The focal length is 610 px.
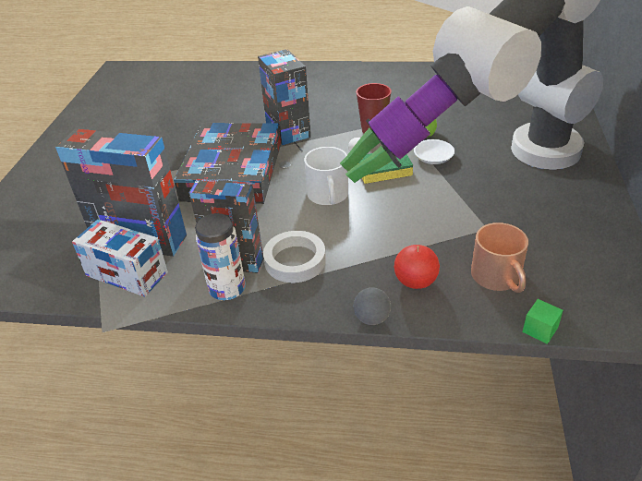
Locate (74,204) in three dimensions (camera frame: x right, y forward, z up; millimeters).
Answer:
(-493, 1223, 72)

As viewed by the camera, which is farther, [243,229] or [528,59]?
[243,229]

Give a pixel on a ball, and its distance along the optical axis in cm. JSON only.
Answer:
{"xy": [371, 306], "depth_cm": 91.1}

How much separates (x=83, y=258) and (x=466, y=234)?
66.2 centimetres

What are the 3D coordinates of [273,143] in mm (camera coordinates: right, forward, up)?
(-97, 1267, 201)

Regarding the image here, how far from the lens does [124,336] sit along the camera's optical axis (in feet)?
6.058

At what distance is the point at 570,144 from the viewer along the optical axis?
1227mm

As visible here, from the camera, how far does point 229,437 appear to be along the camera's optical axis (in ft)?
5.172

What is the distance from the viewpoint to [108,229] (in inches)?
40.50

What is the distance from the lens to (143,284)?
1.005 metres

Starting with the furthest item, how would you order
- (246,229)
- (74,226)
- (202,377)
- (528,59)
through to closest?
(202,377), (74,226), (246,229), (528,59)

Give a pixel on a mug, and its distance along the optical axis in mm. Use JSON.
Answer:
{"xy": [498, 266], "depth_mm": 955}

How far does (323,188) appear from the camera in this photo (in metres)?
1.152

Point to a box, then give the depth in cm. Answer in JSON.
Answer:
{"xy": [231, 157], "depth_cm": 122.1}

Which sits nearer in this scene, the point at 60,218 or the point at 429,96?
the point at 429,96

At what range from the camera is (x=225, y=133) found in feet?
4.238

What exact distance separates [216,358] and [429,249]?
973 mm

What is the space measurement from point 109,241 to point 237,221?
0.220 metres

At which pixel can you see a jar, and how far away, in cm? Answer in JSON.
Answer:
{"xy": [220, 256], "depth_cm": 93.2}

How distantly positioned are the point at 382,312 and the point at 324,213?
0.301 metres

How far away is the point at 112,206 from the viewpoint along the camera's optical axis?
104.3 cm
